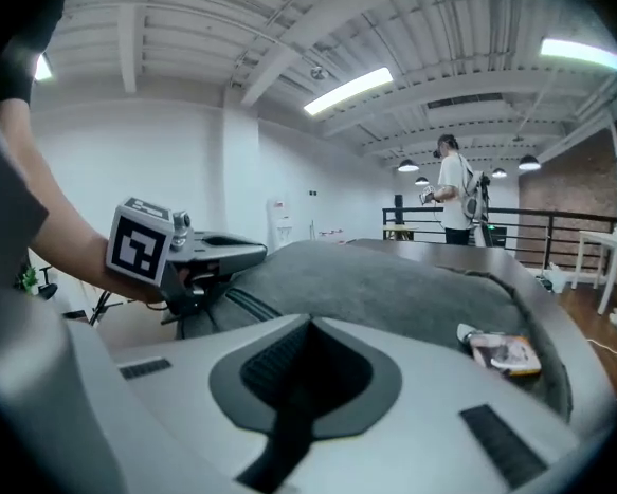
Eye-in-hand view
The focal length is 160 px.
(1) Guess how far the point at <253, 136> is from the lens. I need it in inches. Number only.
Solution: 78.1
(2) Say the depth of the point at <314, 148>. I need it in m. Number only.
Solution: 3.075
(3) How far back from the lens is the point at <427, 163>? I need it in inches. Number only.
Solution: 167.7
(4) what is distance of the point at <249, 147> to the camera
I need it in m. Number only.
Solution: 1.987
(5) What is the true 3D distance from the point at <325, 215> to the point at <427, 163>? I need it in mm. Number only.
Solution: 4353
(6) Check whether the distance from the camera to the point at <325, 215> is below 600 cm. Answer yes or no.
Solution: Yes
